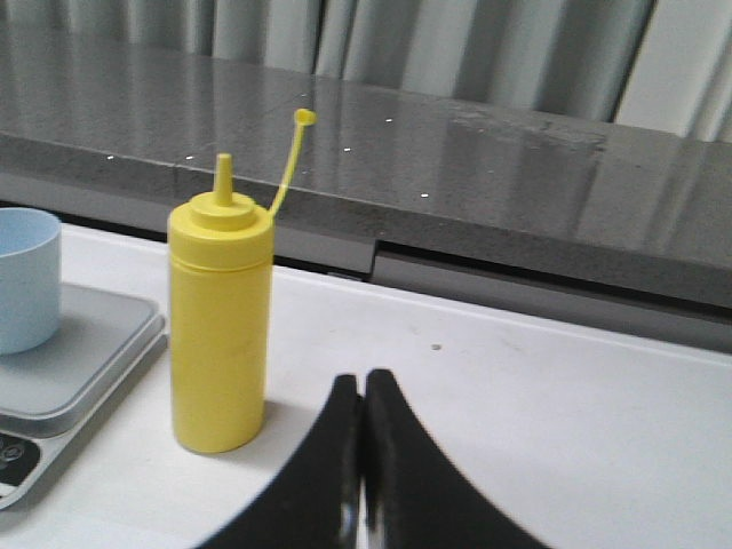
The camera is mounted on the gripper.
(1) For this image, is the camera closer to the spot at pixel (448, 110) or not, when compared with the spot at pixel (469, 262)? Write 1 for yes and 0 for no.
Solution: 0
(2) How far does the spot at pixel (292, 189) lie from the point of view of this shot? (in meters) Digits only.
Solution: 0.578
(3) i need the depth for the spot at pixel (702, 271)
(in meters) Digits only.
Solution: 0.532
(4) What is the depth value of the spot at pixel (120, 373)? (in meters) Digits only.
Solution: 0.412
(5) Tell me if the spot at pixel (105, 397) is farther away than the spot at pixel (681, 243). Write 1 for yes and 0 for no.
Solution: 0
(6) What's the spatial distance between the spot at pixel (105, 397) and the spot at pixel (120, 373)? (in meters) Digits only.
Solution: 0.022
